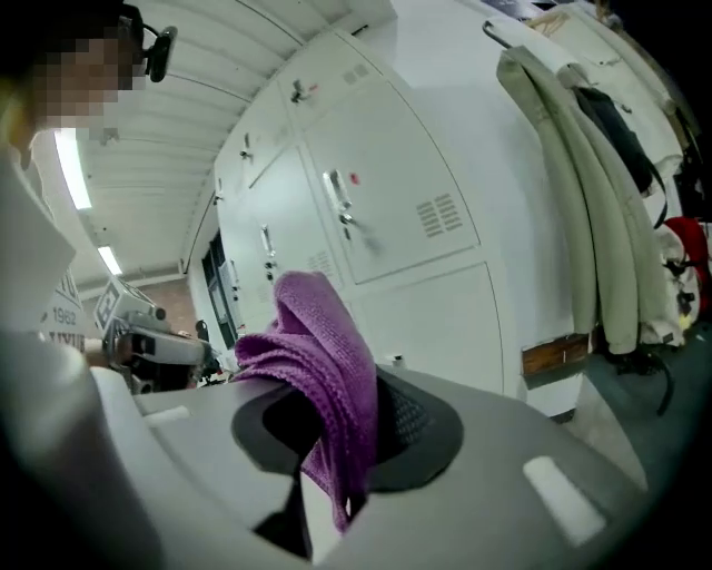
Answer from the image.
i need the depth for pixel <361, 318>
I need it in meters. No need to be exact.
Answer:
It's 0.39 meters away.
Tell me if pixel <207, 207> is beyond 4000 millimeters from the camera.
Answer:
nope
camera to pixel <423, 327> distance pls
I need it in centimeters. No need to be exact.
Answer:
Looks like 32 centimeters.
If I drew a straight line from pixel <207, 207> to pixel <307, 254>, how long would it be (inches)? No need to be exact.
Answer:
Around 104 inches, point to point.
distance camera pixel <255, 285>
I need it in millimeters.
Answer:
I'd say 585 millimeters.
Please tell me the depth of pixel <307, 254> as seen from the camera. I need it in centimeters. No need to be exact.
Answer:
43 centimeters from the camera.
